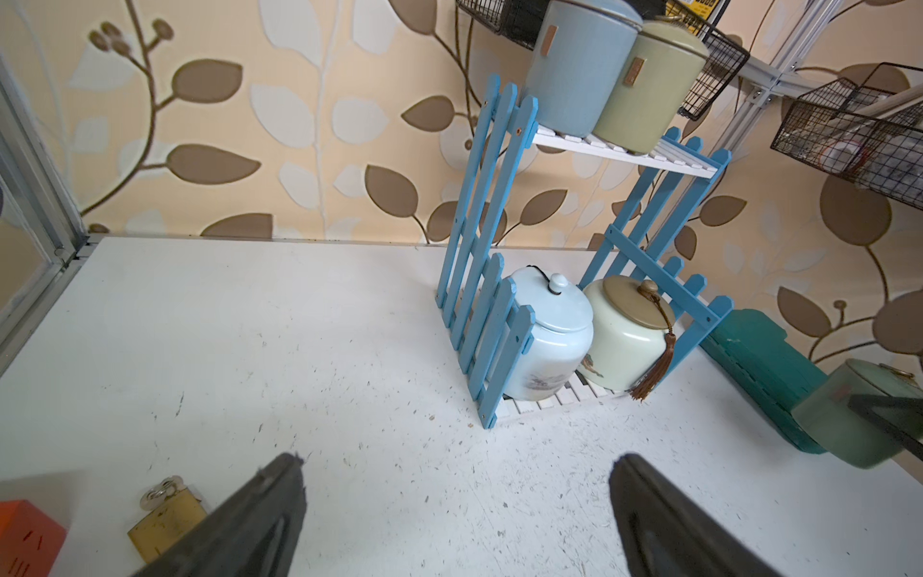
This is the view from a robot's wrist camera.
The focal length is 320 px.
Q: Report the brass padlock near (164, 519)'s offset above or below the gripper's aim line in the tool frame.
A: 0.16 m down.
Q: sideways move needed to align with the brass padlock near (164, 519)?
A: 0.22 m left.
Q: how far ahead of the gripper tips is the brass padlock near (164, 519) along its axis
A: 0.07 m.
